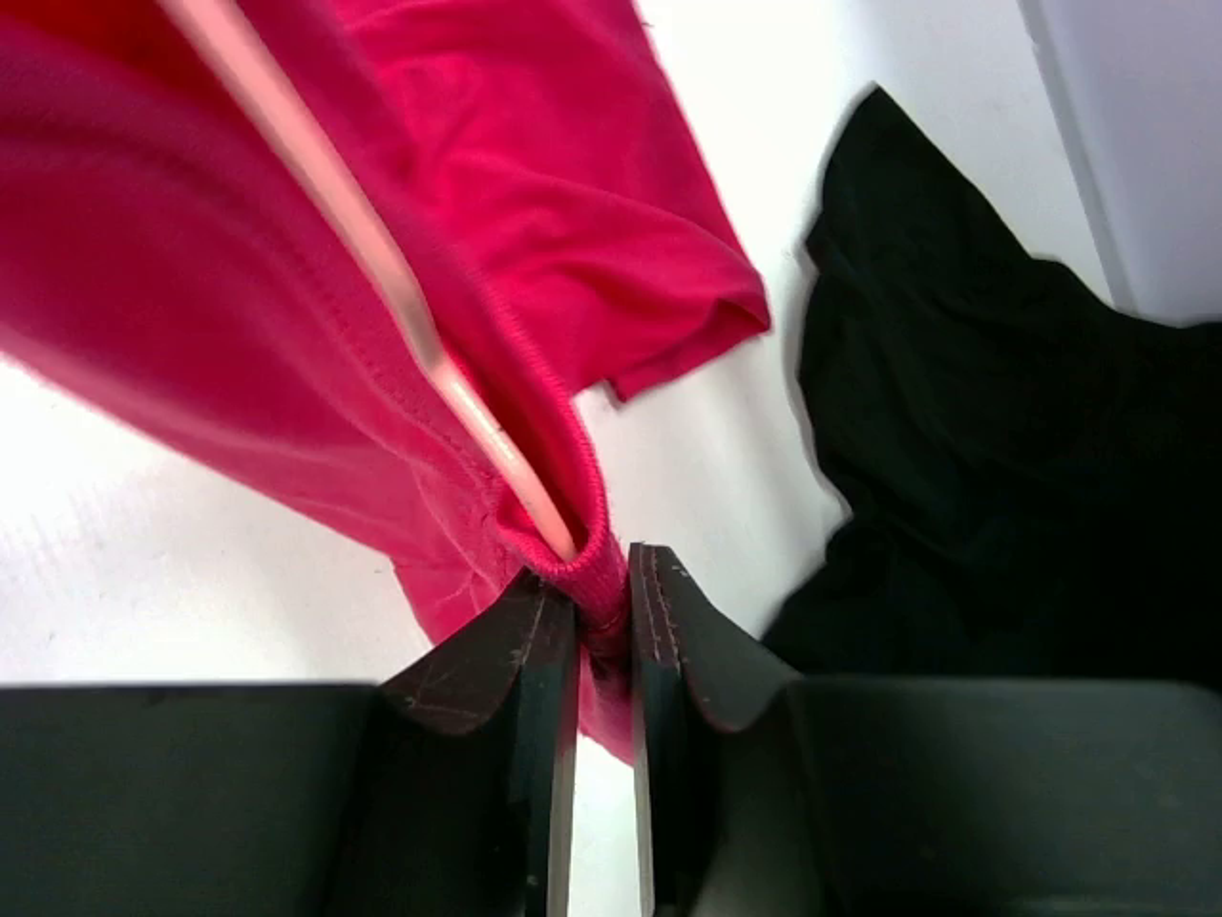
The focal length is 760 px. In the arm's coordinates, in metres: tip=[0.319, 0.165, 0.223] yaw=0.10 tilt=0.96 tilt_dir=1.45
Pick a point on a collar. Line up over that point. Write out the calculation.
Collar: pixel (608, 583)
Going straight down, the gripper lands at: (477, 529)
Error right in the image ≈ -0.011 m, after correcting for the viewing angle (in raw pixels, the point is right of the landing spot)
Error up in the image ≈ 0.000 m
Image right, in the arm's axes = (cos(yaw), sin(yaw)) = (cos(0.10), sin(0.10)) = (0.995, 0.100)
Image up, in the arm's axes = (-sin(yaw), cos(yaw)) = (-0.100, 0.995)
Move = error right × image right + error up × image up = -0.011 × (0.995, 0.100) + 0.000 × (-0.100, 0.995) = (-0.011, -0.001) m
Goal = tip + move = (0.319, 0.165) + (-0.011, -0.001) = (0.308, 0.164) m
Distance to move = √((-0.011)² + (-0.001)²) = 0.011 m
Already lined up (within 0.02 m)? 0.011 < 0.02, so yes
